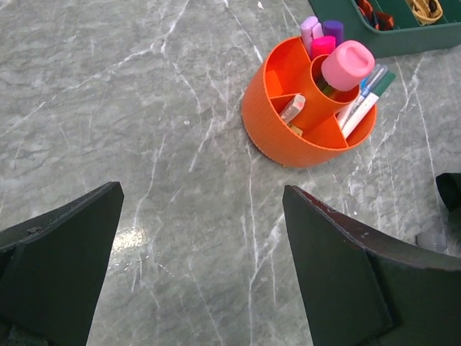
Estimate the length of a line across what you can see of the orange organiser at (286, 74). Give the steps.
Physical span ≈ 12.9 cm
Edges: (259, 70), (344, 152)
Span in the image = √((344 − 259)² + (152 − 70)²) = 118 px
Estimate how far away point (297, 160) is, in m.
0.366
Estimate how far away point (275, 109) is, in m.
0.360
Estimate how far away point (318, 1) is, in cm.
52.1
